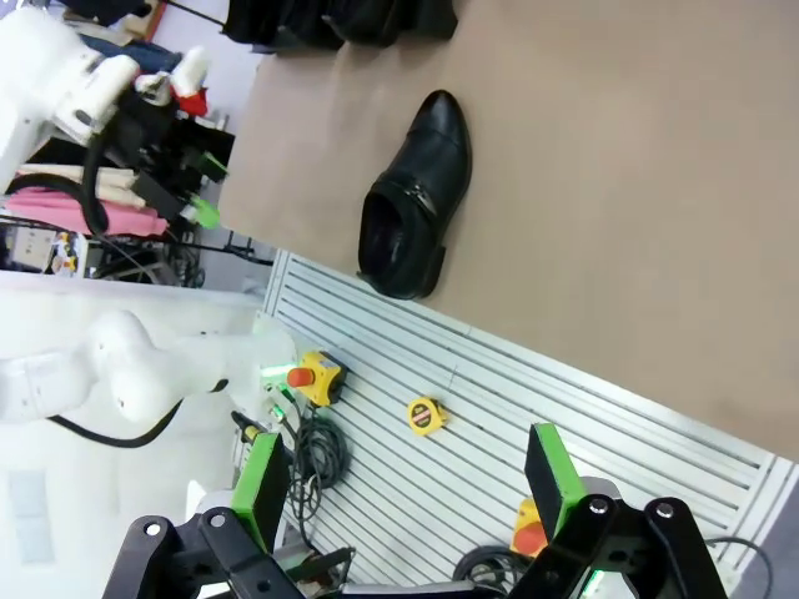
### How far away does the tape measure at pixel (426, 414) sit from the point where this was shot in mm? Roughly is fine. Number only.
712

### Exceeds 70 mm in width: the tall shoe at pixel (412, 202)?
yes

### Camera-to-tall shoe at pixel (412, 202) range in mm? Roughly is fine. Number only.
499

